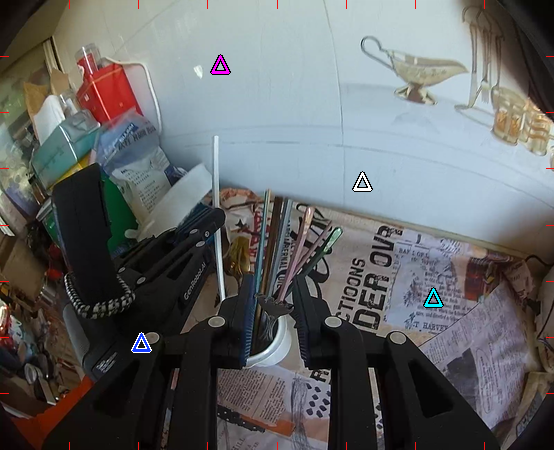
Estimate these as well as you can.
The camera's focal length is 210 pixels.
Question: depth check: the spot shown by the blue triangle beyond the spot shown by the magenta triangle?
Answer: no

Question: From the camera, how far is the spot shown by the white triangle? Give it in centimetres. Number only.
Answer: 30.5

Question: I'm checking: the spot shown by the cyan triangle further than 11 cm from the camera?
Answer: yes

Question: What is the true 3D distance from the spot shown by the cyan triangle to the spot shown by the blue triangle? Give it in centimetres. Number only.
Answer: 37.4

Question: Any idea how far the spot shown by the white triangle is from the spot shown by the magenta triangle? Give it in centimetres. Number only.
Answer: 28.2

